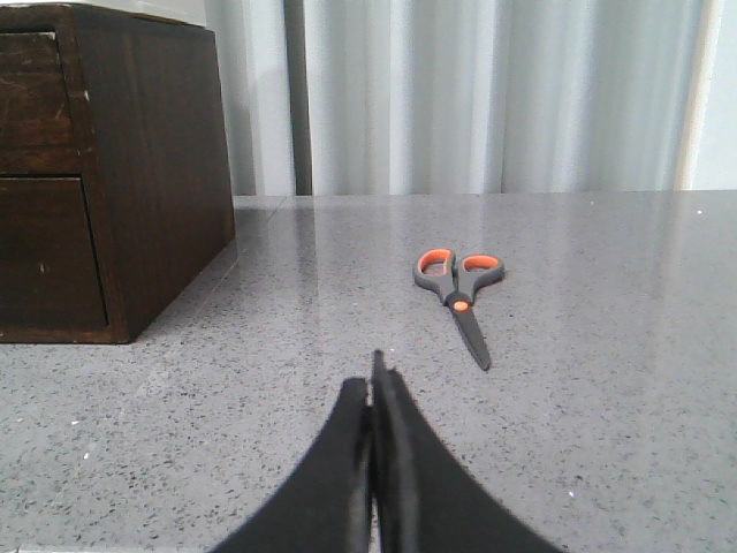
distance, fingertips to the scissors at (454, 281)	357 mm
